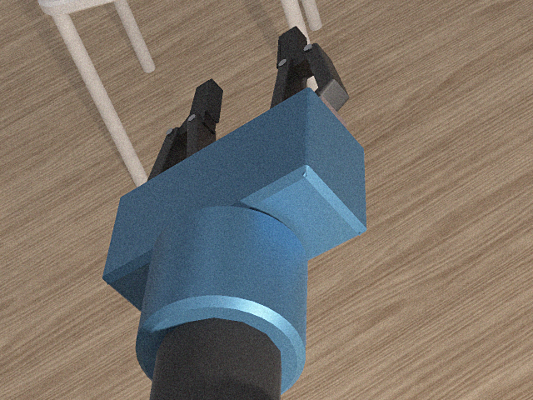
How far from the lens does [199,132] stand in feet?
1.763

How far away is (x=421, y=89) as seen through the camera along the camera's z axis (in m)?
2.112

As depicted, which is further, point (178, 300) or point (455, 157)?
point (455, 157)

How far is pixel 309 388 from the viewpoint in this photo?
169.4cm

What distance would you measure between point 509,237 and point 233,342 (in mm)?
1466

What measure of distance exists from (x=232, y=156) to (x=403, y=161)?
1546 millimetres

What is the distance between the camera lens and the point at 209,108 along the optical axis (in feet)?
1.818

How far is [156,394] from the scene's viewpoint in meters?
0.384

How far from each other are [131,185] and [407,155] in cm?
55.1

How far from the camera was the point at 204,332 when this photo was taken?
1.293 ft

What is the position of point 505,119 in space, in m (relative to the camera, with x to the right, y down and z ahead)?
(0.438, -0.148, 1.993)

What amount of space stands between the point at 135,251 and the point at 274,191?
7.4cm

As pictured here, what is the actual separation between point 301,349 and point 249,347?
0.026 meters

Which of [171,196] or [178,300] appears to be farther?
[171,196]

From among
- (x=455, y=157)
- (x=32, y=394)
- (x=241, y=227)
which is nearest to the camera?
(x=241, y=227)

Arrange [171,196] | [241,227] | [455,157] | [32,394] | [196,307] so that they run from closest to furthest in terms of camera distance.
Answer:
1. [196,307]
2. [241,227]
3. [171,196]
4. [32,394]
5. [455,157]

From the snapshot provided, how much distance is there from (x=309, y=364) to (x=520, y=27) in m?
0.866

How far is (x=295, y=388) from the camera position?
1.701 meters

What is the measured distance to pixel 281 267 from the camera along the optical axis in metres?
0.418

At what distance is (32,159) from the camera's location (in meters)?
2.288

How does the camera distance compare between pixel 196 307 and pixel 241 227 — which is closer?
pixel 196 307

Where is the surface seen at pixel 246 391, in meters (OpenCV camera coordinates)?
(-0.007, 0.067, 0.377)

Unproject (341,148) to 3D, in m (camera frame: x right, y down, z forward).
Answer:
(0.032, -0.022, 0.461)
